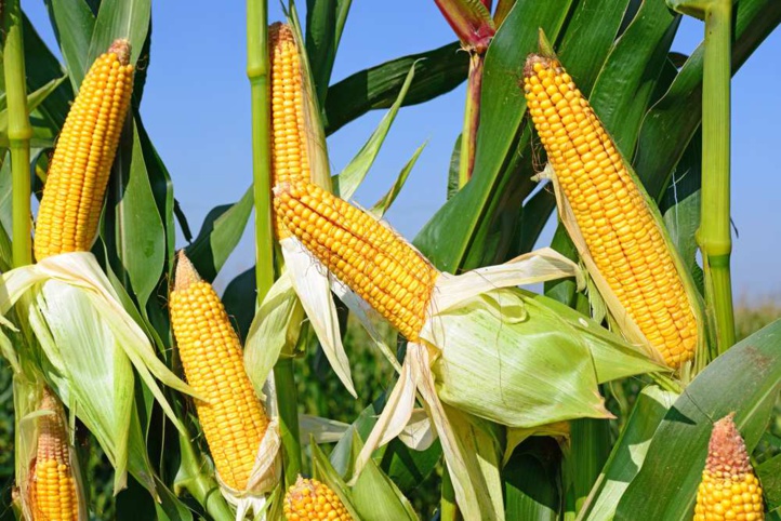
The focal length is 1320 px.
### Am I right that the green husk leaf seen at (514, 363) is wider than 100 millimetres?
Nope

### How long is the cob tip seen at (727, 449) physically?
Approx. 30 millimetres

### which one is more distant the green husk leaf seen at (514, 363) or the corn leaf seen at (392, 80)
The corn leaf

